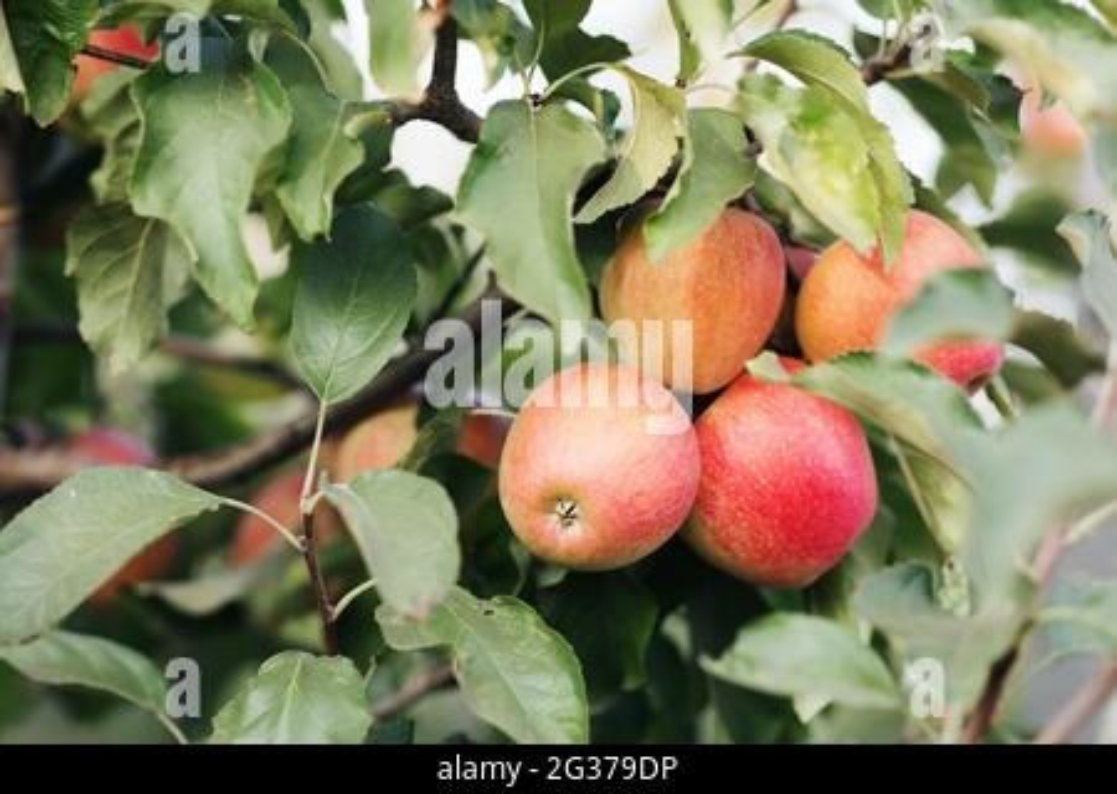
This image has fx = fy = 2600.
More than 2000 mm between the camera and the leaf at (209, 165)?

No

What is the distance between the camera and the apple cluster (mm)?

About 935 mm

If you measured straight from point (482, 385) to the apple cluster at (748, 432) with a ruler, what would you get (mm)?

About 132 mm

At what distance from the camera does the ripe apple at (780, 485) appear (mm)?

About 933 mm

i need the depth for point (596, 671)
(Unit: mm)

About 1005 mm

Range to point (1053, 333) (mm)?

About 1029 mm

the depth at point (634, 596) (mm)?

About 990 mm

